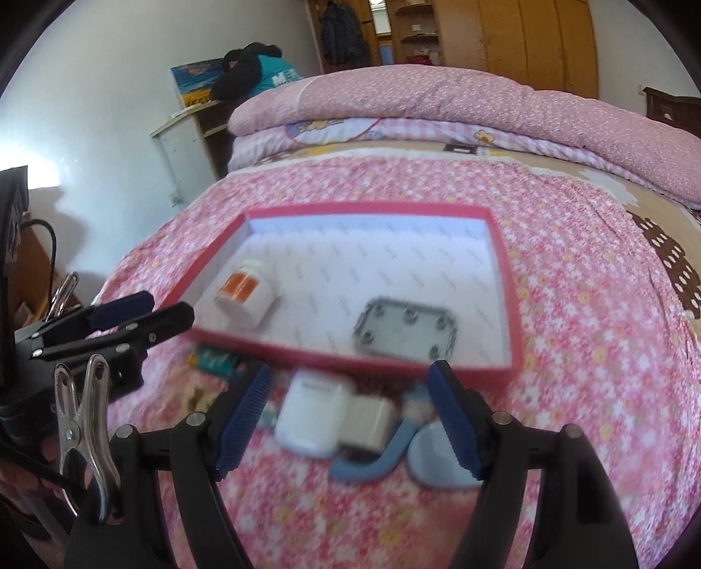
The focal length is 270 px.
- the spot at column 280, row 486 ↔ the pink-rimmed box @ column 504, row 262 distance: 8.6 inches
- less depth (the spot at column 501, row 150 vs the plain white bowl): No plain white bowl visible
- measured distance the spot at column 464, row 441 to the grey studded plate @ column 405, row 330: 4.3 inches
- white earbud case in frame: Yes
